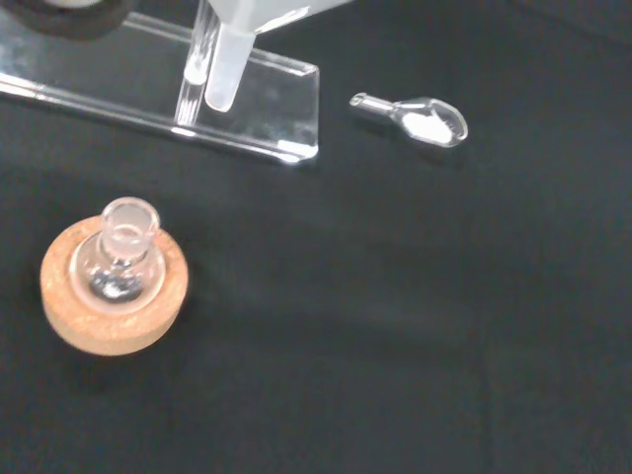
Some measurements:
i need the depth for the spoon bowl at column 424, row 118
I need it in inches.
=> roughly 20.5 inches
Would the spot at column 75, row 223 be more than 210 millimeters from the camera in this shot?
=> yep
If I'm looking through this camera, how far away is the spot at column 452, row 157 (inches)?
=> roughly 20.8 inches
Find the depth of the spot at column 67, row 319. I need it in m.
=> roughly 0.325 meters
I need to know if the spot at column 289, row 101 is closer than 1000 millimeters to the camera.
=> yep
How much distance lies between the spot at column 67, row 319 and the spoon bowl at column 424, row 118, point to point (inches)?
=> roughly 13.1 inches
